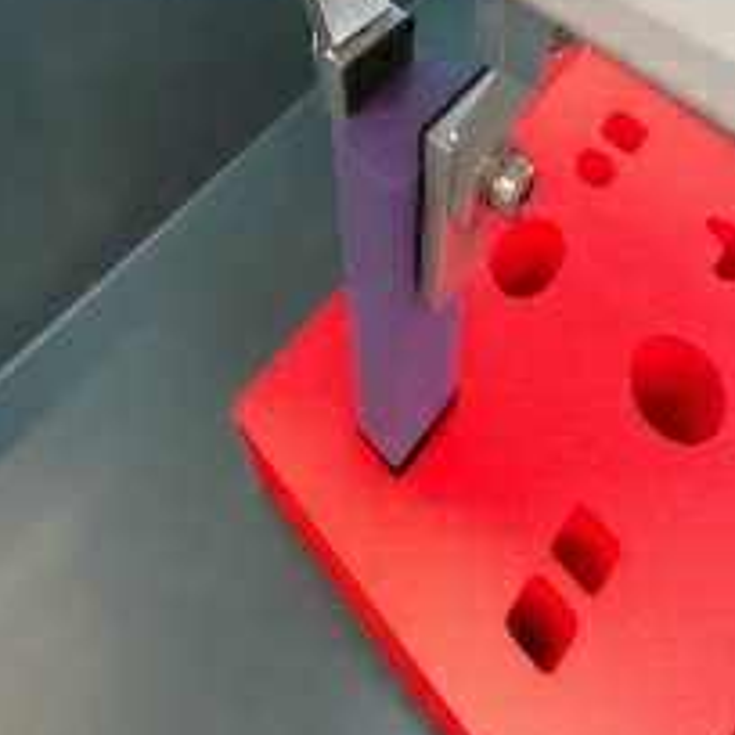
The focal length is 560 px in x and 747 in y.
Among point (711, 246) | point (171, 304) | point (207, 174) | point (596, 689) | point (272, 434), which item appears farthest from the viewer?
point (207, 174)

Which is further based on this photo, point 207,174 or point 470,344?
point 207,174

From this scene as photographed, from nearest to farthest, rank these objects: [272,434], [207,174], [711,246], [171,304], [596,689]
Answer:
[596,689], [272,434], [711,246], [171,304], [207,174]

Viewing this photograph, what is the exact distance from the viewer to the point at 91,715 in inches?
8.60

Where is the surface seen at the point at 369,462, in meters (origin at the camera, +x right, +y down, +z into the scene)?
(0.001, 0.025, 0.201)

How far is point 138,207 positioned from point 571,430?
0.236m

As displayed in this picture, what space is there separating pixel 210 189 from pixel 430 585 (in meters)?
0.222

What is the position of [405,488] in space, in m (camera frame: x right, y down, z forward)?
(0.013, 0.031, 0.197)

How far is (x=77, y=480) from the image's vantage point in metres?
0.257

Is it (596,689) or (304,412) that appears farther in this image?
(304,412)

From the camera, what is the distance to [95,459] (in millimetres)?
260

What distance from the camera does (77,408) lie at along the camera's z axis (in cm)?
27.1

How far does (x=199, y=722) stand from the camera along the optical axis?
0.216 meters

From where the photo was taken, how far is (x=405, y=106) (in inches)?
5.13

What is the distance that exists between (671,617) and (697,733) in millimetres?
24

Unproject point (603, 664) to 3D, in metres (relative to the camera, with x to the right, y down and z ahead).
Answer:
(0.072, 0.068, 0.171)

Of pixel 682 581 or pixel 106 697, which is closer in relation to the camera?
pixel 682 581

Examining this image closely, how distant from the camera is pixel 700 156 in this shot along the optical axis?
25.1 centimetres

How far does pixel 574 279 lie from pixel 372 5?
0.137m

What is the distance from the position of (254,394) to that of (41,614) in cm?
11.6

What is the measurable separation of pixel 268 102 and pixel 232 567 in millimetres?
207

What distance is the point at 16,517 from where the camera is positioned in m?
0.251

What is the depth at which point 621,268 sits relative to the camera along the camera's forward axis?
0.750 ft
